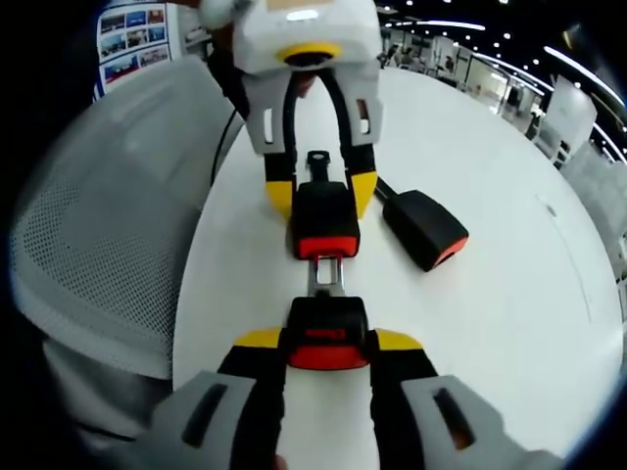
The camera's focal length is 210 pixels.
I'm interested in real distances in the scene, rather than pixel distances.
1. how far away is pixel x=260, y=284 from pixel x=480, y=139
22.1 inches
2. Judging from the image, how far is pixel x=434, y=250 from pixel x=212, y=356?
7.3 inches
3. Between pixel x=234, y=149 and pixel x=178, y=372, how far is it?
11.7 inches
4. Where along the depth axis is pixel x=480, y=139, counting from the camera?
13.9 inches
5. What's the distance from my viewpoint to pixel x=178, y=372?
4.3 inches
